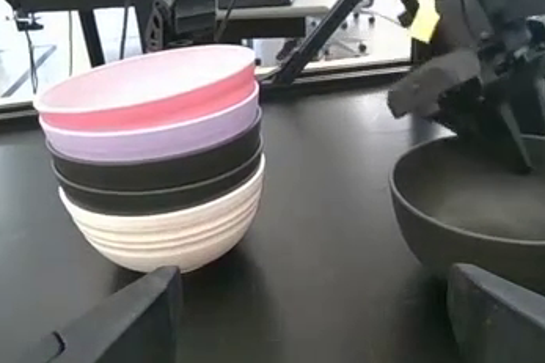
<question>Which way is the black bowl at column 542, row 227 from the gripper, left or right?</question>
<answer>right</answer>
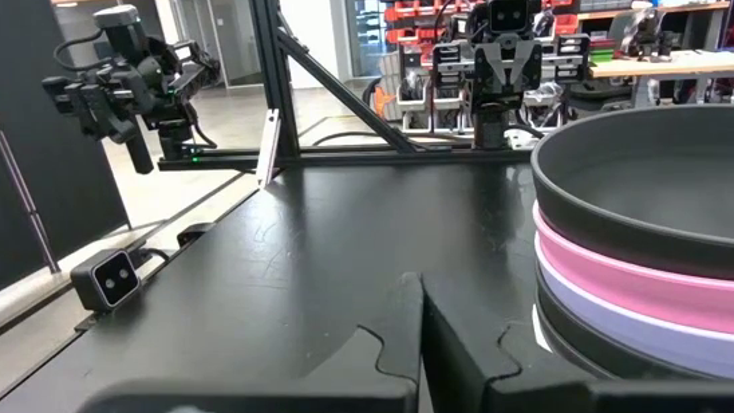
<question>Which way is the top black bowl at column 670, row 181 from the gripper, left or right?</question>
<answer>right</answer>
